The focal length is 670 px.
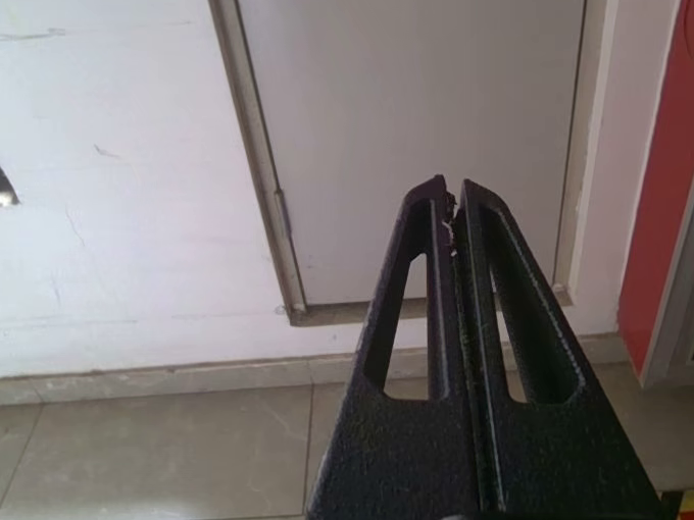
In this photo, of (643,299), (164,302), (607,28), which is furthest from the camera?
(164,302)

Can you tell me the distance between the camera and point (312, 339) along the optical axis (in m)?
1.400

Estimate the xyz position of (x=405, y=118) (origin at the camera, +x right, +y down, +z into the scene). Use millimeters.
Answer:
(97, -233, 1072)

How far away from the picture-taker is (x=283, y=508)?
1.291 meters

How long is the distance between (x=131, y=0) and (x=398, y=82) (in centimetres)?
40.1

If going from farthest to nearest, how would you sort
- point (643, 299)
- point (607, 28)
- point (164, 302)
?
point (164, 302)
point (643, 299)
point (607, 28)

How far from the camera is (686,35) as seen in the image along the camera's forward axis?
878mm

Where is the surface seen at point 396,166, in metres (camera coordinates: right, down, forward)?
(0.086, -0.163, 1.139)

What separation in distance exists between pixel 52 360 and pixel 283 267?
565 millimetres

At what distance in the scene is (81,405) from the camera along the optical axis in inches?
59.64

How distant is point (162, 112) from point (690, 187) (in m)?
0.795

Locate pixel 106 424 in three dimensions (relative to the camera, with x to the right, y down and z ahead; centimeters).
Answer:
(-50.9, 34.8, 147.3)

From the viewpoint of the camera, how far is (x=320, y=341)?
1404mm

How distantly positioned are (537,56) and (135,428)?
1097mm

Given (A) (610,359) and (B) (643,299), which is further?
(A) (610,359)

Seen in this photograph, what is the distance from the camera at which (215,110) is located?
40.88 inches

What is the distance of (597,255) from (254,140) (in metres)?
0.661

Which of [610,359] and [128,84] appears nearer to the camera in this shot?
[128,84]

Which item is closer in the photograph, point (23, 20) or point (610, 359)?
point (23, 20)

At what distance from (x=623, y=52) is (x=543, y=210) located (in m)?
0.334

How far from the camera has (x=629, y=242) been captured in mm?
1191

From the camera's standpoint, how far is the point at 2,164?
3.682ft

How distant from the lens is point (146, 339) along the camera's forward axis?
4.633ft
